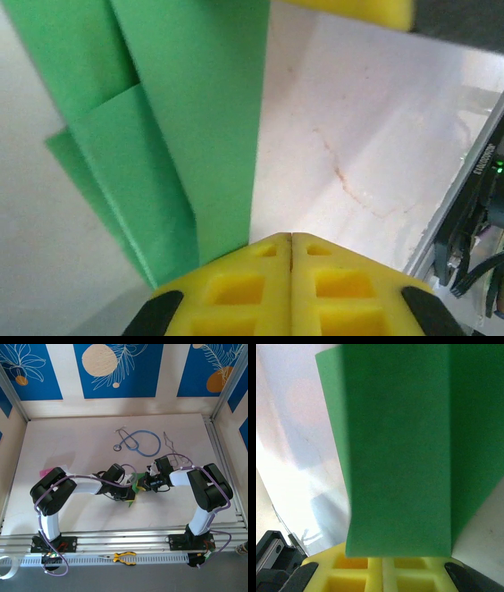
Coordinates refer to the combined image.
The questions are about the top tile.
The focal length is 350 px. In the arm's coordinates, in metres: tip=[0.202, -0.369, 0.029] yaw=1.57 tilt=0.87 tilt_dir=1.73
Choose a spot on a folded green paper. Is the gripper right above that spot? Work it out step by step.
Folded green paper: pixel (179, 104)
Spot straight below the gripper: (258, 232)
Offset right in the image ≈ -0.023 m
Offset up in the image ≈ 0.045 m
Image right, in the arm's axes = (cos(yaw), sin(yaw)) = (cos(1.57), sin(1.57)) = (0.001, 1.000)
Image up, in the arm's axes = (-sin(yaw), cos(yaw)) = (-1.000, 0.001)
Move = offset right * image right + offset up * image up = -0.023 * (0.001, 1.000) + 0.045 * (-1.000, 0.001) = (-0.045, -0.023) m
Goal = tip + move = (0.202, -0.369) + (-0.045, -0.023) = (0.157, -0.392) m
Length of the move = sqrt((-0.045)^2 + (-0.023)^2) = 0.051 m
Lined up (within 0.02 m)? 0.051 >= 0.02, so no
